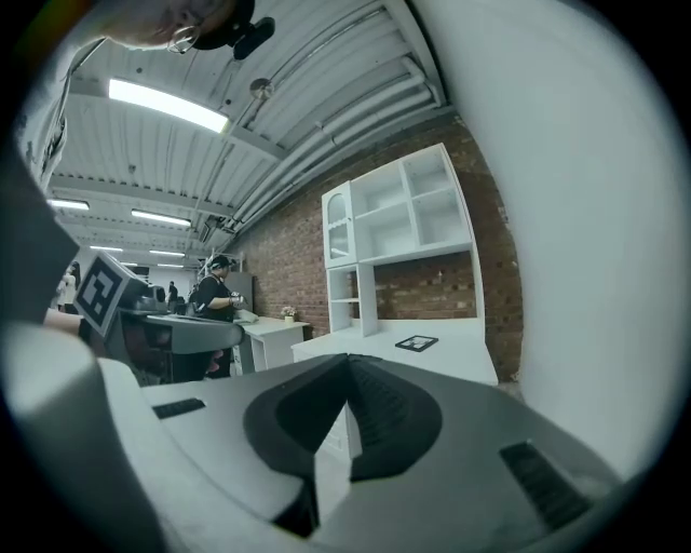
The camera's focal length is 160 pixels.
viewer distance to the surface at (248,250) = 3.164 m
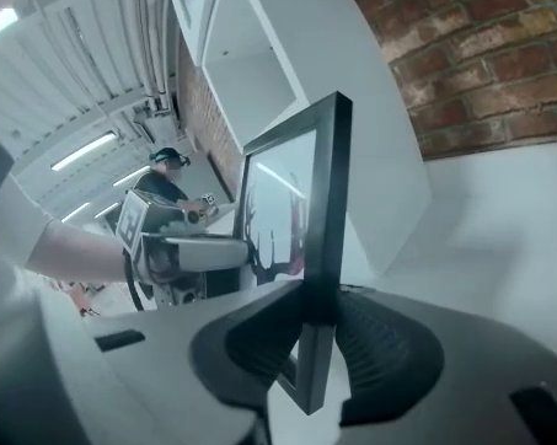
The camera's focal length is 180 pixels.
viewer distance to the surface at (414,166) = 0.266 m
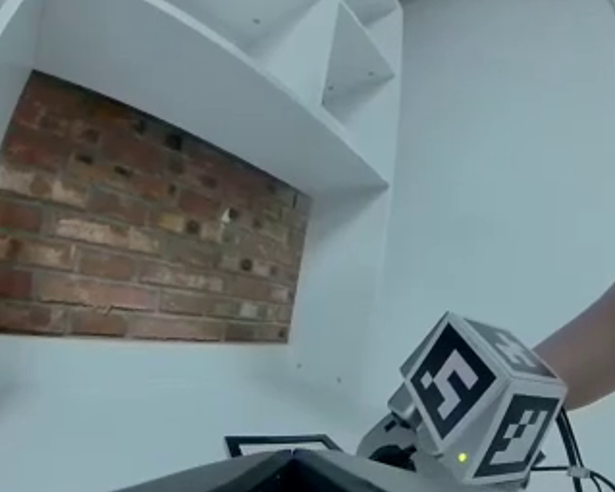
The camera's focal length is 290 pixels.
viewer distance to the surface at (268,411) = 0.457 m
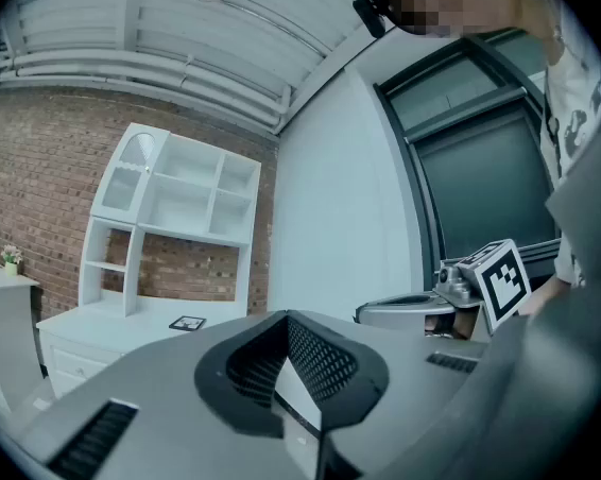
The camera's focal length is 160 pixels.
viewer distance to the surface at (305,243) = 1.138 m
